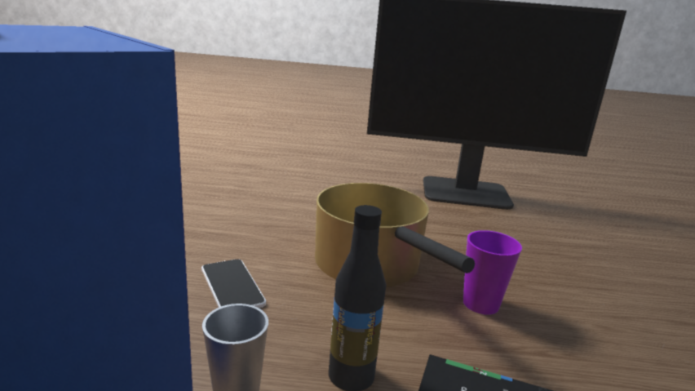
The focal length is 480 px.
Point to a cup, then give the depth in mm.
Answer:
[236,357], 500 mm

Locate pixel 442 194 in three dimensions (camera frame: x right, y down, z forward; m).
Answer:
(0.240, -0.002, 1.222)

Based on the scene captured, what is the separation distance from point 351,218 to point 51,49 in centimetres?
73.6

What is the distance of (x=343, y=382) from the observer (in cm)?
59.2

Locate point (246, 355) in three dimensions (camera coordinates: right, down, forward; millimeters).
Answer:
(-105, 167, 504)

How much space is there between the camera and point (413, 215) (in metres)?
0.921

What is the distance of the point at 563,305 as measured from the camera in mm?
811

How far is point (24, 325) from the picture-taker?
296 millimetres

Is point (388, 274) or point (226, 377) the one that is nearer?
point (226, 377)

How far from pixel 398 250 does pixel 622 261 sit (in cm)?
50.6

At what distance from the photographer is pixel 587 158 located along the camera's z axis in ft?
5.527

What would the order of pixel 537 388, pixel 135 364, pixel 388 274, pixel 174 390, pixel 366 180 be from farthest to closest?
1. pixel 366 180
2. pixel 388 274
3. pixel 537 388
4. pixel 174 390
5. pixel 135 364

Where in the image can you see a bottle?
(358, 307)

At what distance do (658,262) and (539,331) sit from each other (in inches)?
16.76

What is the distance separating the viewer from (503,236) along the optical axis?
0.782 meters

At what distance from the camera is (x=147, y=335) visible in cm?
35.8

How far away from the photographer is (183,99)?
206.3cm

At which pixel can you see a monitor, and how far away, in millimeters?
(489, 80), 1158 millimeters

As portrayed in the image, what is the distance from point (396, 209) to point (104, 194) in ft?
2.284

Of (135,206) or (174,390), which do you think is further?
(174,390)

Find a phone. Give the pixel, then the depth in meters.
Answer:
[232, 284], 0.777 meters
